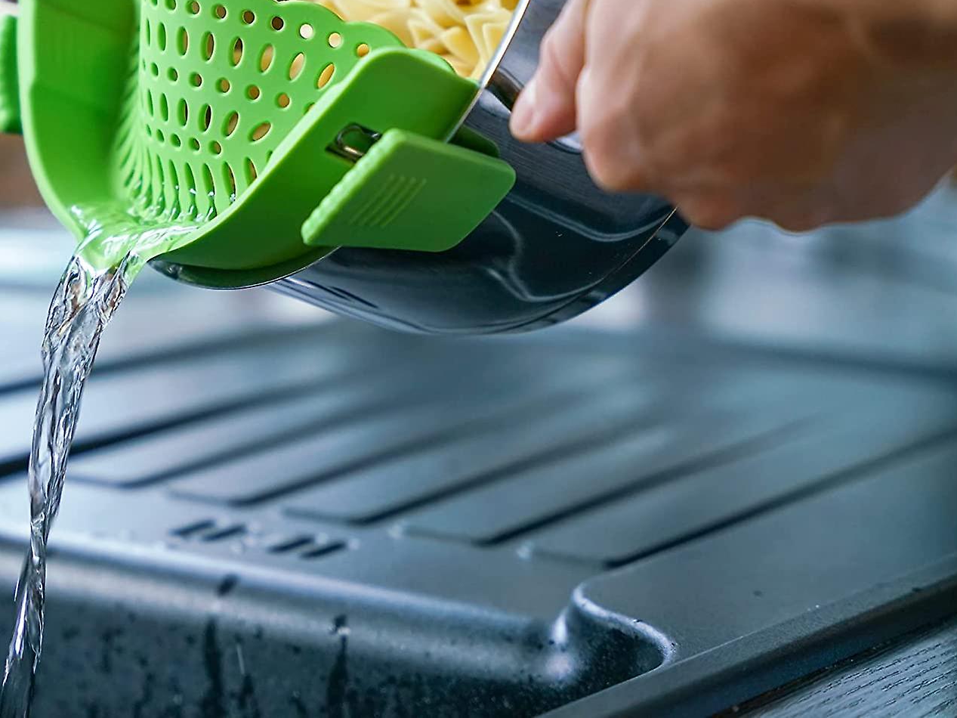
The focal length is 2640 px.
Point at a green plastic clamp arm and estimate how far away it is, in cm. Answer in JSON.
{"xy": [409, 196], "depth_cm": 74.7}
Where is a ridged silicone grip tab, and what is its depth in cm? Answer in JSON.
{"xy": [3, 76], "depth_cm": 92.5}
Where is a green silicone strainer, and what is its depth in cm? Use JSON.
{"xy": [231, 125], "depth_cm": 80.4}
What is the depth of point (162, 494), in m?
1.059
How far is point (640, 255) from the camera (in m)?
0.855
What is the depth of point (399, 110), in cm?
74.9
